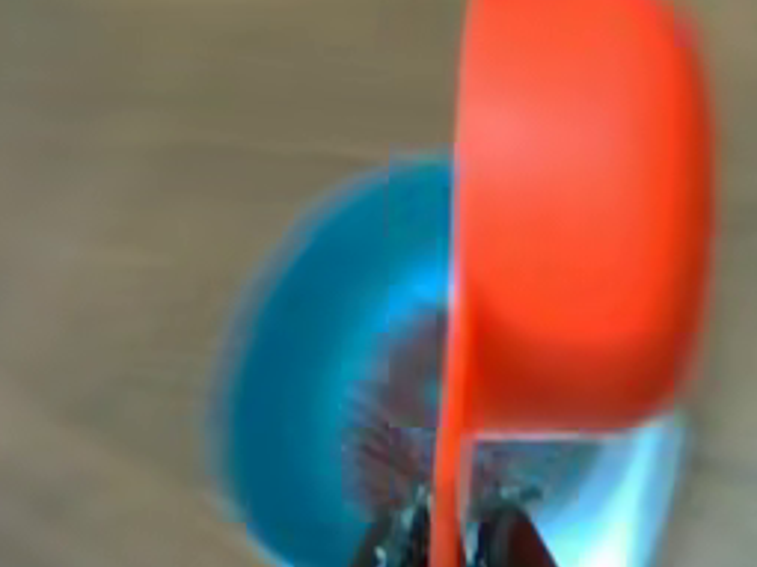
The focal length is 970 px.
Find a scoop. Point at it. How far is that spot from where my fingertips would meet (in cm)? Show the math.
Where the fingertips would meet: at (473, 551), depth ≈ 9.5 cm
Scoop: at (586, 138), depth ≈ 9.6 cm
Forward = object depth - fingertip depth = 9.6 - 9.5 = 0.1 cm
Right of the fingertips ≈ 1.1 cm
Down from the fingertips ≈ -4.1 cm
Total distance = sqrt(forward^2 + right^2 + down^2) = sqrt(0.1^2 + 1.1^2 + (-4.1)^2) = 4.2 cm
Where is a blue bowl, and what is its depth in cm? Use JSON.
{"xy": [354, 274], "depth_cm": 43.0}
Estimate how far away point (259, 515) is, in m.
0.367
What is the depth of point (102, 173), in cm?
73.7
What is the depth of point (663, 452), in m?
0.374
